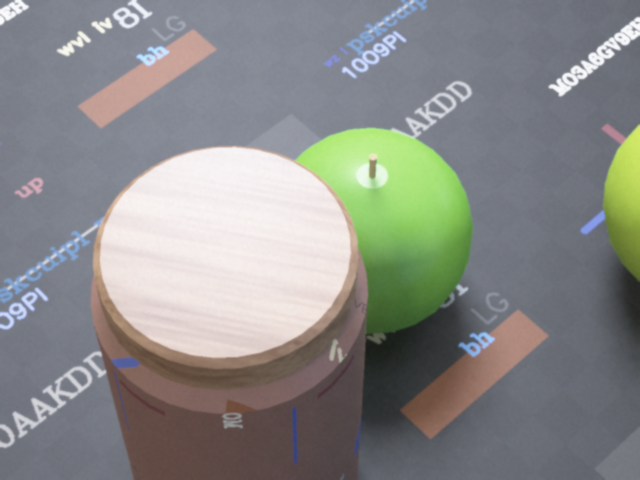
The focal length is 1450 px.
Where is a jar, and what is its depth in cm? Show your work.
Pixel: (232, 320)
Edge pixels: (92, 313), (366, 313)
Size in pixels = 366 - 92 = 274 px
True size ≈ 7.1 cm
Distance = focal length · true size / size in pixels = 1450 · 7.1 / 274 = 37.6 cm
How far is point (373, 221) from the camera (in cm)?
46.3
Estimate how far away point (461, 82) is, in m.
0.575
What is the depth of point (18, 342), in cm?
50.9
